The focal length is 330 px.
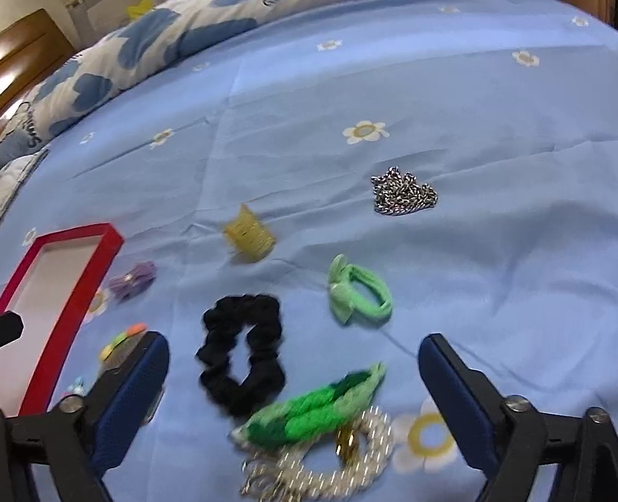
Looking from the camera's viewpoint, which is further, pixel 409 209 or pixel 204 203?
pixel 204 203

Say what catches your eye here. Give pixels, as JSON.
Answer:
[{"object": "black scrunchie", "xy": [242, 353]}, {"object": "bright green hair tie", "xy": [317, 412]}, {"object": "light green bow tie", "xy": [358, 291]}, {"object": "pearl bracelet", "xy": [339, 477]}, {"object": "silver chain", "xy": [403, 192]}]

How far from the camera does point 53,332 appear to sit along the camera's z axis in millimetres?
237

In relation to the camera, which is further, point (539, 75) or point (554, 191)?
point (539, 75)

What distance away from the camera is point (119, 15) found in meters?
1.17

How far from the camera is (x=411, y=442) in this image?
14.8 cm

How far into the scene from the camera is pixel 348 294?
20.5 cm

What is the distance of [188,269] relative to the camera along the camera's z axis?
0.914 feet

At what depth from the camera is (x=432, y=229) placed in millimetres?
229

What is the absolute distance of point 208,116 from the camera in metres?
0.46

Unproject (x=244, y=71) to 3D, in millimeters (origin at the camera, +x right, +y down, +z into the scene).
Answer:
(-117, -334, 544)

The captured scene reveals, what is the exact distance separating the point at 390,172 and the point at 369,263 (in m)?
0.10

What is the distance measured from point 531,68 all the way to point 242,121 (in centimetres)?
42.6

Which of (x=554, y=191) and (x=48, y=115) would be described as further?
(x=48, y=115)

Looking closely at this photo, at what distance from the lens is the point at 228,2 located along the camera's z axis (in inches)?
25.68

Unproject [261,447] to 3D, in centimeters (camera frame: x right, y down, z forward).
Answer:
(-2.5, 10.8, 15.7)

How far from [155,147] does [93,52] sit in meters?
0.70

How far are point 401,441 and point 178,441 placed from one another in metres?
0.14
